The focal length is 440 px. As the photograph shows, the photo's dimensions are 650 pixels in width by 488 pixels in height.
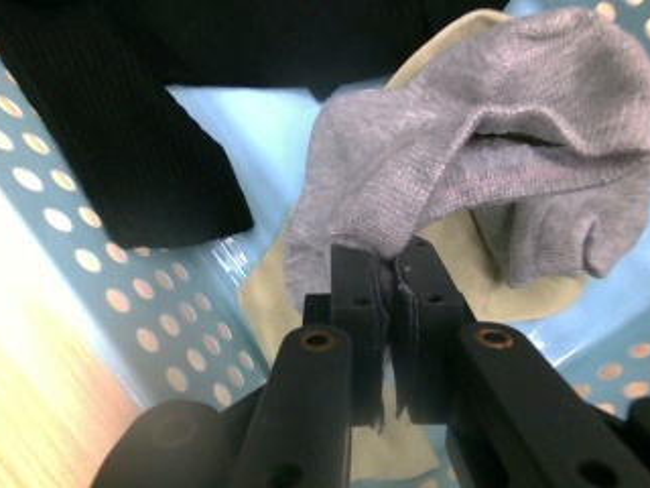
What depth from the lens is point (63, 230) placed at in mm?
133

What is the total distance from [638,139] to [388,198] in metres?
0.055

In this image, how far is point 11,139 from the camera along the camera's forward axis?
137mm

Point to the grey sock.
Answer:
(476, 153)

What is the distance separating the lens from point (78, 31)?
0.572ft

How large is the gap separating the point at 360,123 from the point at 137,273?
9.1 centimetres

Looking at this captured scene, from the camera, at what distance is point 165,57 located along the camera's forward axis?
18.7cm

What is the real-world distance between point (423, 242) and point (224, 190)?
0.344 ft

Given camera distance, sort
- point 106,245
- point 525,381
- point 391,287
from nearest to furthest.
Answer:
1. point 525,381
2. point 391,287
3. point 106,245

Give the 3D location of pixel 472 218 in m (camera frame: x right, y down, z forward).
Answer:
(0.060, -0.010, 0.178)

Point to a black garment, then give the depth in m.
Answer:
(131, 131), 0.177 m

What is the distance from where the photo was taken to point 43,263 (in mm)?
121

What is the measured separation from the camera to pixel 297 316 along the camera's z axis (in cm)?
18.6

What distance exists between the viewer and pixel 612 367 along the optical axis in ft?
0.584

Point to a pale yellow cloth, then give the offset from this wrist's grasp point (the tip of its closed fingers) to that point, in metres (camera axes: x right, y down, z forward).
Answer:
(476, 269), offset (0.048, 0.004, 0.063)

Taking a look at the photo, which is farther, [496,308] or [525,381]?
[496,308]

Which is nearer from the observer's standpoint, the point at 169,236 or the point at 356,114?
the point at 356,114

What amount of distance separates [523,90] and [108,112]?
150mm

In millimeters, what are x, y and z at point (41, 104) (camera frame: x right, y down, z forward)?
(-101, -50, 160)

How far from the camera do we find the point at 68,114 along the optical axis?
6.44 inches
